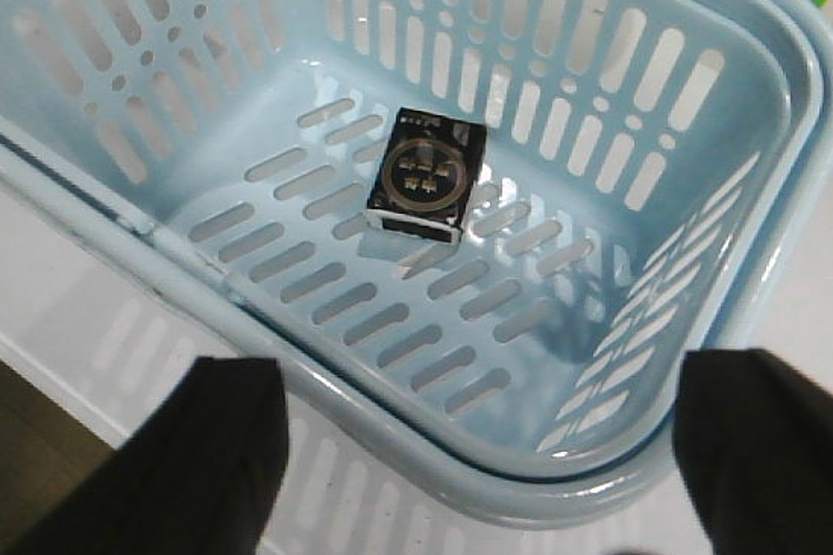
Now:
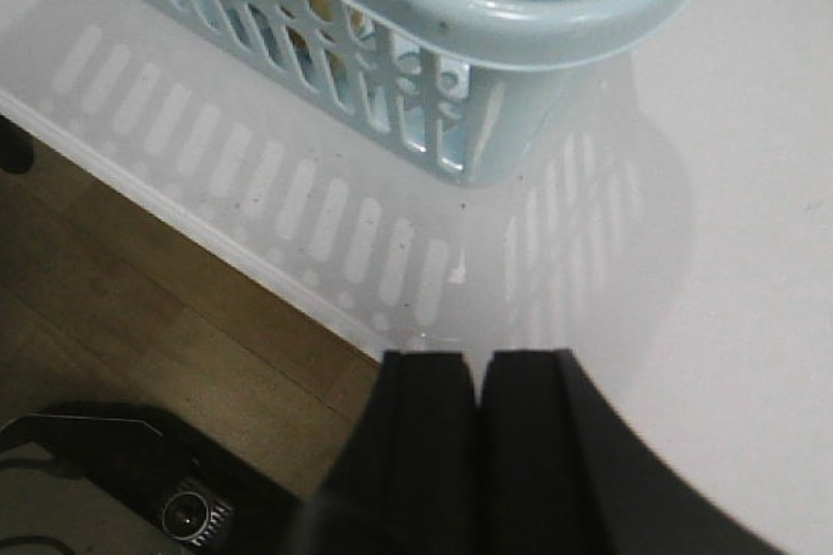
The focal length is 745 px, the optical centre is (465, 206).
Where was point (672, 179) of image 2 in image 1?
hidden
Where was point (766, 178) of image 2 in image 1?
hidden
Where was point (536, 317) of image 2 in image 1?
out of view
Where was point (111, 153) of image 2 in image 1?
hidden
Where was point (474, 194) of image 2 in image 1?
hidden
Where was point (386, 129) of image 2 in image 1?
hidden
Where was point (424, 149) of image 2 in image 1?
hidden
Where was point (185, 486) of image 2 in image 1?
out of view
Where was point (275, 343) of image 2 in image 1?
hidden
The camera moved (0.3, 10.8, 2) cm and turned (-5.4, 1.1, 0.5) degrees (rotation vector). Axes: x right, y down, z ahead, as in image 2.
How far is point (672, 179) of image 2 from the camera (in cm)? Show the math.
Same point in image 1: hidden, so can't triangulate
Depth by eye ≈ 38.3 cm
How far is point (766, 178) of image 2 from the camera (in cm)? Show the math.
Same point in image 1: hidden, so can't triangulate
Depth by eye ≈ 38.8 cm
